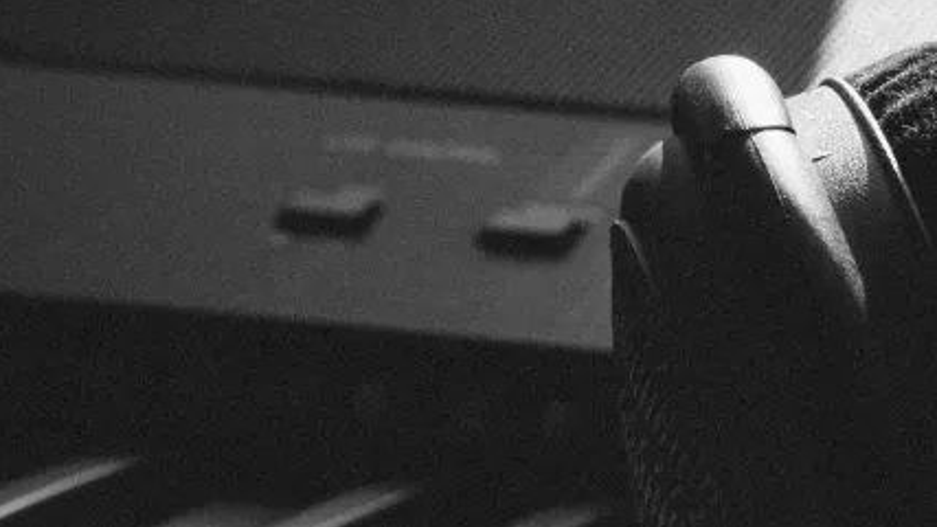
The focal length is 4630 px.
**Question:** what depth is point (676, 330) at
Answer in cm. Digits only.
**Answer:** 48.8

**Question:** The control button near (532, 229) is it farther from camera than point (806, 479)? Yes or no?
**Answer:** yes

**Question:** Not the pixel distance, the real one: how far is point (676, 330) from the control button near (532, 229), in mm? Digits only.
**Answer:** 213

